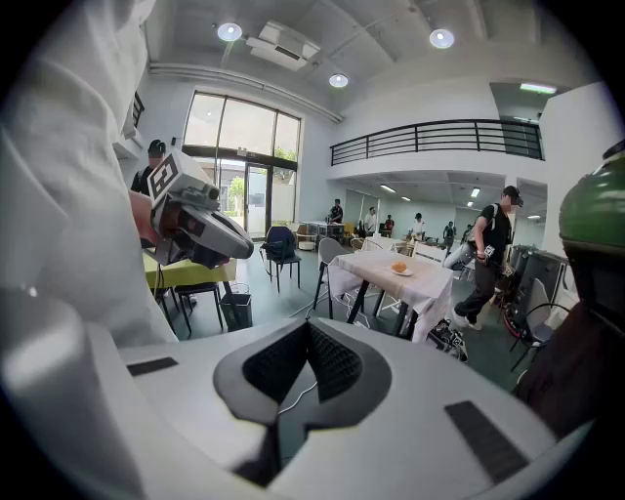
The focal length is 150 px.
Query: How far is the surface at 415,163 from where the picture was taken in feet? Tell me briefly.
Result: The surface at 415,163 sits about 9.5 ft away.
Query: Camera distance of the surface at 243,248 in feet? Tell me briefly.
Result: It's 0.6 ft away.
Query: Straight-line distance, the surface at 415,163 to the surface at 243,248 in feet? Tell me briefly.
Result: Best guess: 14.2 ft.
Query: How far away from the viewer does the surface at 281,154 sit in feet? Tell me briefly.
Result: It's 14.1 ft away.
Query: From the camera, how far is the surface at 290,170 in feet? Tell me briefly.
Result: About 15.4 ft from the camera.
